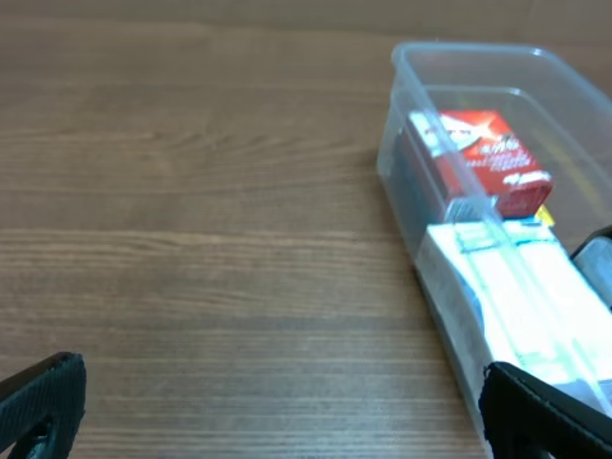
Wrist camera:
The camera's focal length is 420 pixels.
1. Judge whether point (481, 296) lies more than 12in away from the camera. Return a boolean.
false
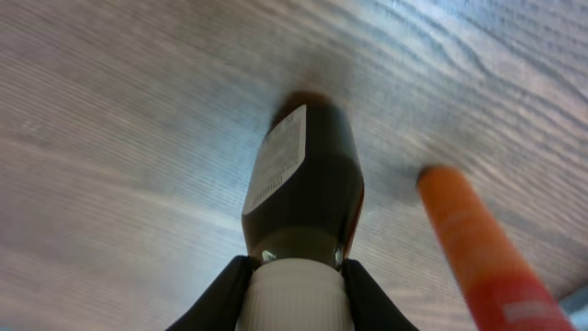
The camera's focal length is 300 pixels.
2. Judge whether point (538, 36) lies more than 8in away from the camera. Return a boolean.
false
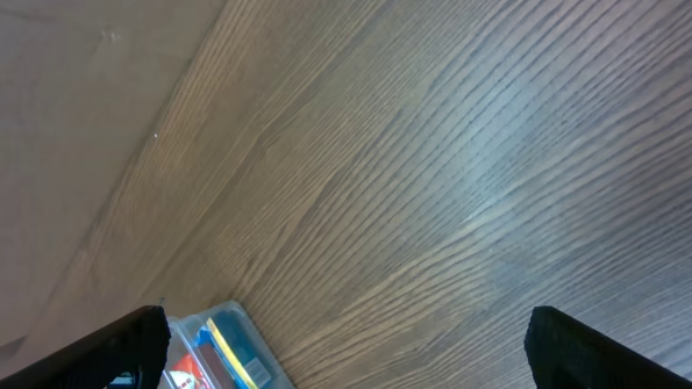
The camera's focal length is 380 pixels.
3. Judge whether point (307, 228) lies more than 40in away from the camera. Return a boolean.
false
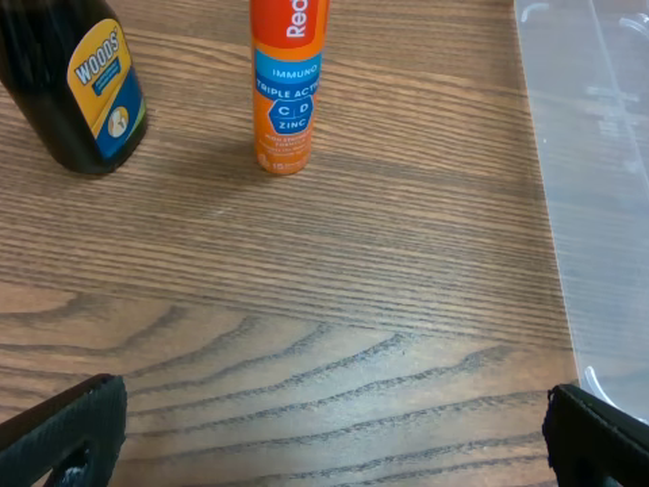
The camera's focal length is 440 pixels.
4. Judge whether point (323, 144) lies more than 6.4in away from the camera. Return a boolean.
true
